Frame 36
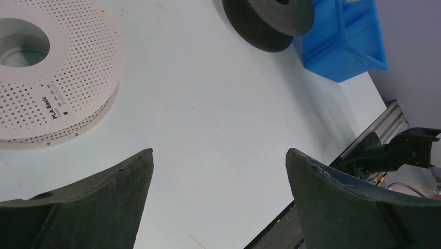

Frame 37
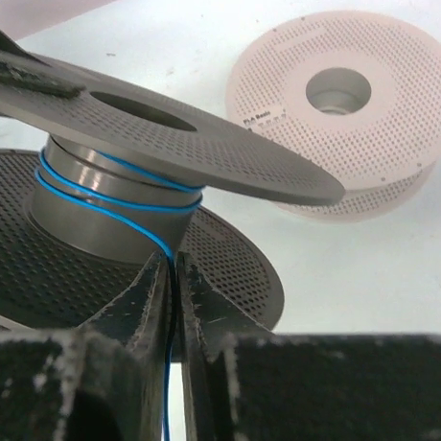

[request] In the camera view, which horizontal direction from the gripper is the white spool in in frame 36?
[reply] Left
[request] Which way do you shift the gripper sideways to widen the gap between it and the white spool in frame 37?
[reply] Left
